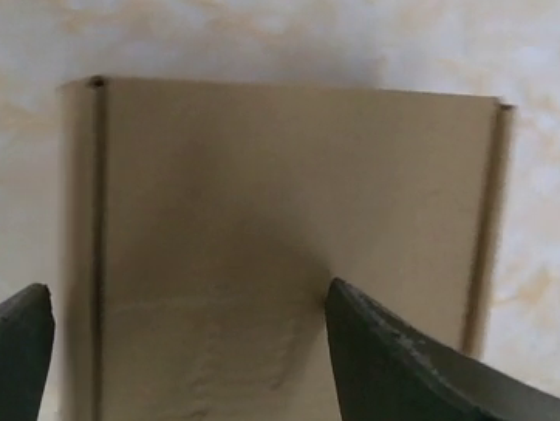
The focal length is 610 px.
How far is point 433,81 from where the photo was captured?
22.6 cm

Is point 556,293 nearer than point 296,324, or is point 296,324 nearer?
point 296,324

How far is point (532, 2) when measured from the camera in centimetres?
23.6

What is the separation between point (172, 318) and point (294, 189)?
0.042 meters

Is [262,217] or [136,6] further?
[136,6]

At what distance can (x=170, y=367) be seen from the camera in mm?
143

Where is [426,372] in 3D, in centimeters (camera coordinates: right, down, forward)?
(2.2, 2.4, 9.4)

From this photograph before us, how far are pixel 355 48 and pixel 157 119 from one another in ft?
0.340

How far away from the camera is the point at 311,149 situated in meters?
0.145

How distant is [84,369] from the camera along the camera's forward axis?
5.37 inches

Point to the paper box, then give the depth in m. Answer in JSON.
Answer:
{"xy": [283, 254], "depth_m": 0.148}

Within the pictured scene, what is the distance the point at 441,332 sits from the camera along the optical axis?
0.172 meters

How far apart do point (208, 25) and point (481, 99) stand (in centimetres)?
8.4

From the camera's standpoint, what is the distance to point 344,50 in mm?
209

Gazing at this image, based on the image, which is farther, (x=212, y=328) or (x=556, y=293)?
(x=556, y=293)

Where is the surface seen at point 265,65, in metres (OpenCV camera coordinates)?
(-0.005, -0.047, 0.199)

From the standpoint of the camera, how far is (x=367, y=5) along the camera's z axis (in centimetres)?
20.9

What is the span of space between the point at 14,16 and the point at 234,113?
0.261 feet
